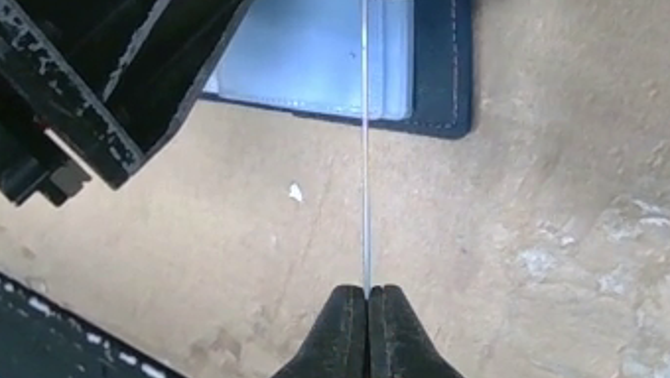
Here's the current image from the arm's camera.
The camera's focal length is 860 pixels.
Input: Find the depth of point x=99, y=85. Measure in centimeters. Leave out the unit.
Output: 18.7
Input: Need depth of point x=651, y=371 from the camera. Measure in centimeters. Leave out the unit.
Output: 21.7
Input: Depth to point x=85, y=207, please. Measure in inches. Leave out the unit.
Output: 13.5
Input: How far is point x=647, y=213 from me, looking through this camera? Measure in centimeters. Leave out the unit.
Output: 20.5
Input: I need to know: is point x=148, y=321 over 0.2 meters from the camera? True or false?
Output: true
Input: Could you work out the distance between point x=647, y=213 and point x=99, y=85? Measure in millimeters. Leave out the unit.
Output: 131
